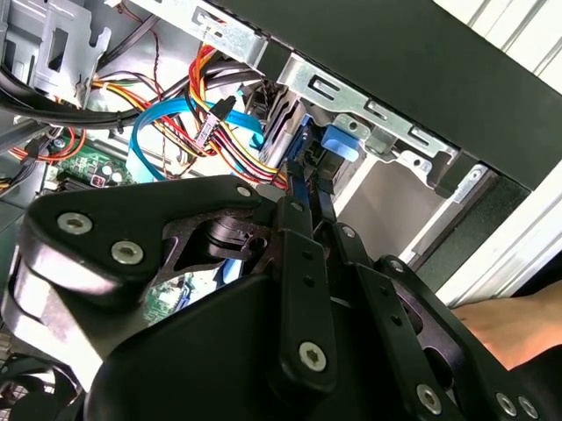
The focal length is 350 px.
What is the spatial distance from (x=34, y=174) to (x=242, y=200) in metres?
0.297

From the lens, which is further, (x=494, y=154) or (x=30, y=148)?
(x=30, y=148)

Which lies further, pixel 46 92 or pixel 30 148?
pixel 30 148

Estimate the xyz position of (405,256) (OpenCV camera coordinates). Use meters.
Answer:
(0.064, 0.024, 0.176)

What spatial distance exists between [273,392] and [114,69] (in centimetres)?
28.8

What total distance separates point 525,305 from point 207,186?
1.524ft

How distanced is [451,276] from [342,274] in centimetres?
9.9

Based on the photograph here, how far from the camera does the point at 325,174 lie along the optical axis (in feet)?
0.558

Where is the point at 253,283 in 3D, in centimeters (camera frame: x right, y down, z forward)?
(-0.6, 1.8, 8.5)

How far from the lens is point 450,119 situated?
138 millimetres

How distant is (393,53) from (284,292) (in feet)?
0.323

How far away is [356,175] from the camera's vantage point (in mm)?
169

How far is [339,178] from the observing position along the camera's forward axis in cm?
17.7

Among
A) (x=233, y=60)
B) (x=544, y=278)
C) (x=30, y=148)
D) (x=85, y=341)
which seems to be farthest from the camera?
(x=544, y=278)

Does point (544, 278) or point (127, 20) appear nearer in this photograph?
point (127, 20)

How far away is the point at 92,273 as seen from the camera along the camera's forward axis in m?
0.063

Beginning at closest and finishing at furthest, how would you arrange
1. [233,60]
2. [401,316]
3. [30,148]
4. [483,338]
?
[401,316] → [233,60] → [30,148] → [483,338]

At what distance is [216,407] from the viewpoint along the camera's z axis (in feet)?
0.186

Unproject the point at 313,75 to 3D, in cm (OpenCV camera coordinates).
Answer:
(1.3, -5.0, 13.1)

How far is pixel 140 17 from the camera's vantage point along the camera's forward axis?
0.261 metres

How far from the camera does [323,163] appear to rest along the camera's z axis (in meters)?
0.167

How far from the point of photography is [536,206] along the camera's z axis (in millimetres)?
364
